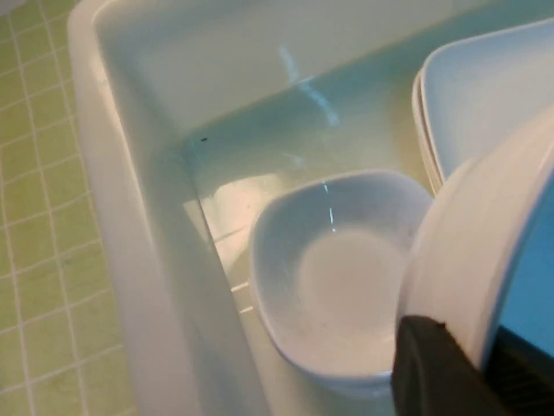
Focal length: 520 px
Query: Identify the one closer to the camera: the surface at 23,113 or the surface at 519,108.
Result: the surface at 519,108
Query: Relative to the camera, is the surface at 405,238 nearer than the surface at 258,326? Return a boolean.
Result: true
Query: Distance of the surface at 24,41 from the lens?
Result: 583 mm
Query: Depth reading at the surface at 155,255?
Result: 279 mm
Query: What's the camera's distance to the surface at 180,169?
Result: 428 mm
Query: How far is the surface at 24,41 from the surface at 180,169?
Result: 300 mm
